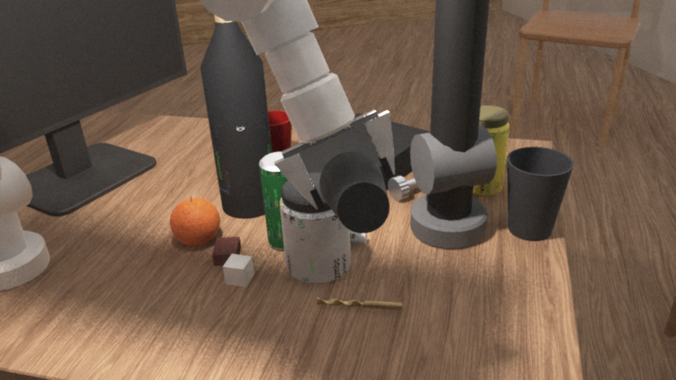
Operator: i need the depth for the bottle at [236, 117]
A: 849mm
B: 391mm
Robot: A
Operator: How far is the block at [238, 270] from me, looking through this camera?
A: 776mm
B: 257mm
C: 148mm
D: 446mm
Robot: A
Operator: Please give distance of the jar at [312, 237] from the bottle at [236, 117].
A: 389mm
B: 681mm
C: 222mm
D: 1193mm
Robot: C
